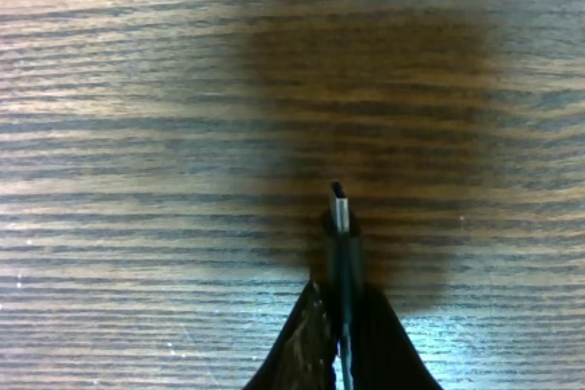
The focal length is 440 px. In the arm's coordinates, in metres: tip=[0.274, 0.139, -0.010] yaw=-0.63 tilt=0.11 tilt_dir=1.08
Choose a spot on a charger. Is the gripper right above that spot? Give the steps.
Charger: at (343, 262)
Going straight down, the gripper lands at: (355, 297)
Gap right in the image ≈ -0.003 m
Gap up in the image ≈ 0.013 m
Image right, in the arm's axes = (cos(yaw), sin(yaw)) = (cos(-0.63), sin(-0.63)) = (0.808, -0.589)
Image up, in the arm's axes = (-sin(yaw), cos(yaw)) = (0.589, 0.808)
Move = gap right × image right + gap up × image up = -0.003 × (0.808, -0.589) + 0.013 × (0.589, 0.808) = (0.005, 0.012) m
New position = tip + move = (0.274, 0.139) + (0.005, 0.012) = (0.279, 0.151) m
Length of the move = √(0.005² + 0.012²) = 0.013 m
Lined up (within 0.02 m)? 0.013 < 0.02, so yes
